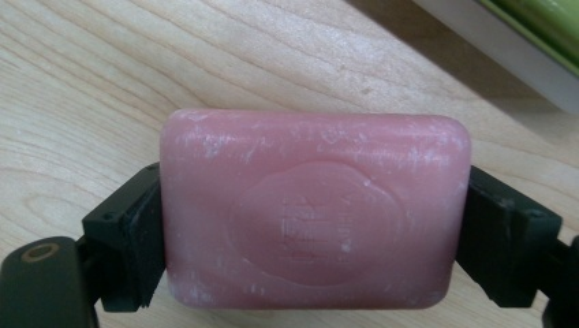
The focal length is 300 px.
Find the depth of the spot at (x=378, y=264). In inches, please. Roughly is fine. 3
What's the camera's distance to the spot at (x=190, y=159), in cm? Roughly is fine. 6
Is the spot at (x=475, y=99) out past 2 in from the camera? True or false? True
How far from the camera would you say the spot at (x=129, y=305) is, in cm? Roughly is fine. 6
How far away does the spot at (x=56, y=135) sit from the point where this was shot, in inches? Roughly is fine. 4
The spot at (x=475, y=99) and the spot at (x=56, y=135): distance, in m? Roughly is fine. 0.15
